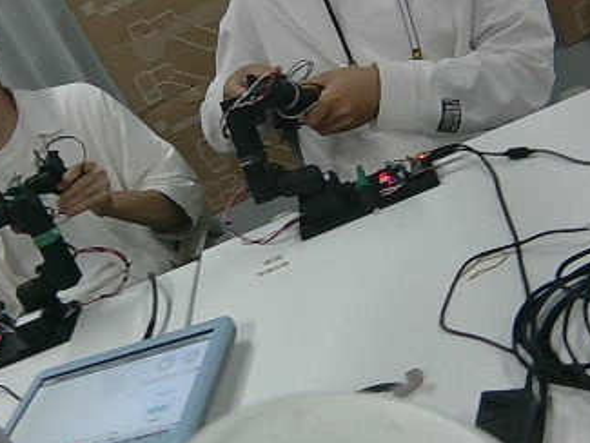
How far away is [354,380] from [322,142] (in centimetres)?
62.4

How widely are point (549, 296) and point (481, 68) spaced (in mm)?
568

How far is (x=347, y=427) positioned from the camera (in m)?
0.136

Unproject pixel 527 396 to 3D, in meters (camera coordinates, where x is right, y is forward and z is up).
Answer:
(0.188, 0.697, -0.142)

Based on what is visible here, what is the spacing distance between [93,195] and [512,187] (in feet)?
2.113

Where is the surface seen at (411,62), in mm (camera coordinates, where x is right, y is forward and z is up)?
(178, 1294, 244)

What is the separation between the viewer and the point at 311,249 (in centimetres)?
109.9

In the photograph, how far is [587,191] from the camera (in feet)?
3.078

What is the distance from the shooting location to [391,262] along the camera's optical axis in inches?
39.18

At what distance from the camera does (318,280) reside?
1.031 meters

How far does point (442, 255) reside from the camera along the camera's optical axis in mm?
961

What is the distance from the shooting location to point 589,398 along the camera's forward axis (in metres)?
0.706

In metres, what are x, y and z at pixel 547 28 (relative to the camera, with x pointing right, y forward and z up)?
(0.403, 1.352, 0.309)

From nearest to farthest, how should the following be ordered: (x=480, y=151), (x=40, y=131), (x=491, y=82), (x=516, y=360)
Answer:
(x=516, y=360) → (x=480, y=151) → (x=491, y=82) → (x=40, y=131)

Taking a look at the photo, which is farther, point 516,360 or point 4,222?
point 4,222

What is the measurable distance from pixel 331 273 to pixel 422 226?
124 millimetres

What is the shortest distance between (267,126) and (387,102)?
0.205m

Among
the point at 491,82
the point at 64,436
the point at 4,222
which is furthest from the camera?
the point at 491,82

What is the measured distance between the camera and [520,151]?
3.463 feet

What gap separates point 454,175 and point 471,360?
0.348m

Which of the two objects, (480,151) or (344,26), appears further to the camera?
(344,26)

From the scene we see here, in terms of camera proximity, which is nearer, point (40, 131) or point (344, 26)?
point (344, 26)

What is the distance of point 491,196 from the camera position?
3.332 ft
